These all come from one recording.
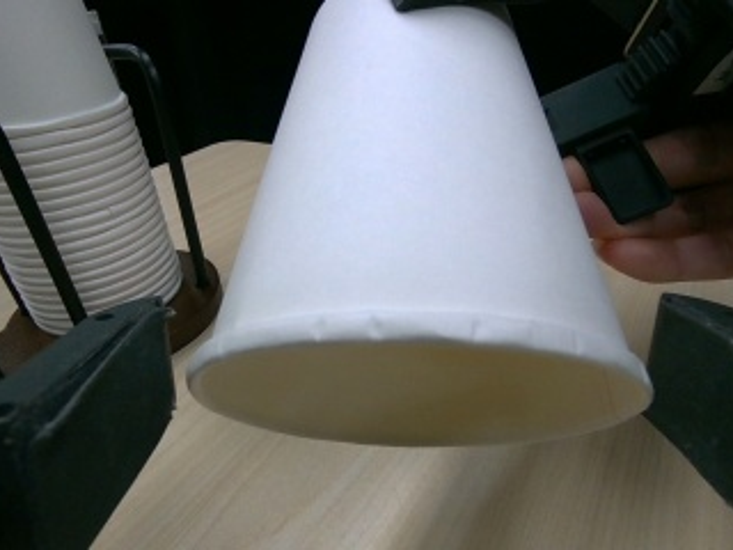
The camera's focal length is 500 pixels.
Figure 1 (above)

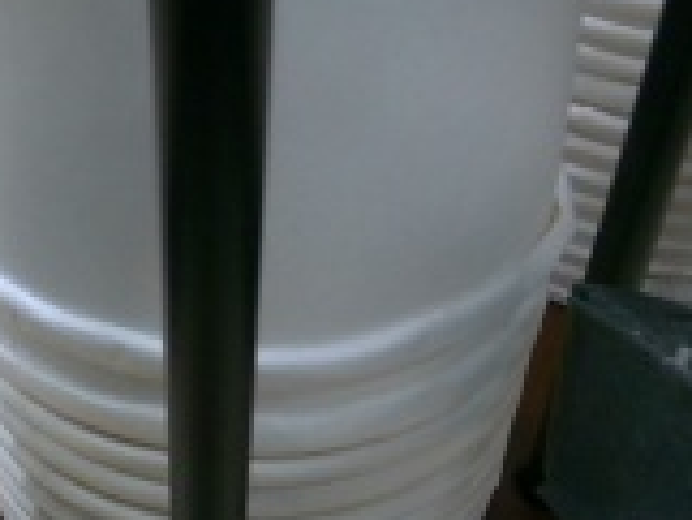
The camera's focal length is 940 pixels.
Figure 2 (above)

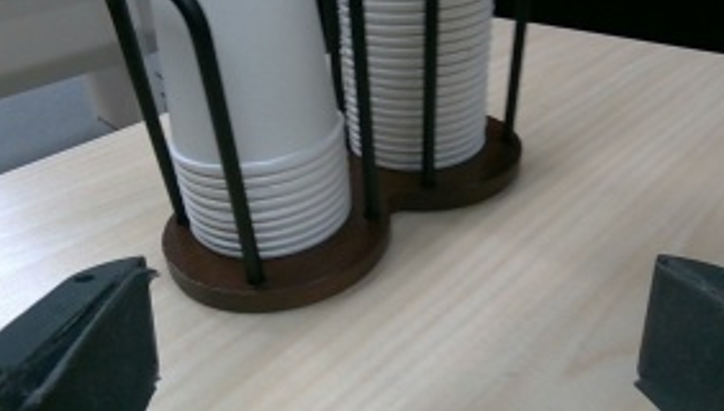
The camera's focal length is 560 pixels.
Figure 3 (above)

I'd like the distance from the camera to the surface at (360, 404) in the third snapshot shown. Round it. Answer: about 0.18 metres
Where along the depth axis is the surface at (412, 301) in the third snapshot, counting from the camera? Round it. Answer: about 0.22 metres
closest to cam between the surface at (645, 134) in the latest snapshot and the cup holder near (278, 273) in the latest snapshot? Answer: the cup holder near (278, 273) in the latest snapshot
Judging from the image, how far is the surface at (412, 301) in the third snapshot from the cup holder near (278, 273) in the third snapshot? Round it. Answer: about 0.06 metres
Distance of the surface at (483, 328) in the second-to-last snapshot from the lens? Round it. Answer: about 0.09 metres
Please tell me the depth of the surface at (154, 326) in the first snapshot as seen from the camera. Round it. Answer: about 0.08 metres
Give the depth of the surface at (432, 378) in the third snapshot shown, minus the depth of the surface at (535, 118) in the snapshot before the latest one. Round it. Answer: 0.11 metres
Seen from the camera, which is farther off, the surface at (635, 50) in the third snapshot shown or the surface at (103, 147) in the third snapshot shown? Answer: the surface at (635, 50) in the third snapshot shown
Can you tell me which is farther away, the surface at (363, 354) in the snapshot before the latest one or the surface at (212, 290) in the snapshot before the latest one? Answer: the surface at (363, 354) in the snapshot before the latest one
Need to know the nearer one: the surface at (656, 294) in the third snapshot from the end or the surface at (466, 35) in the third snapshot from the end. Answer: the surface at (466, 35) in the third snapshot from the end
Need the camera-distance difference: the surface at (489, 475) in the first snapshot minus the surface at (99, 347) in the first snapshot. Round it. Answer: about 0.11 metres
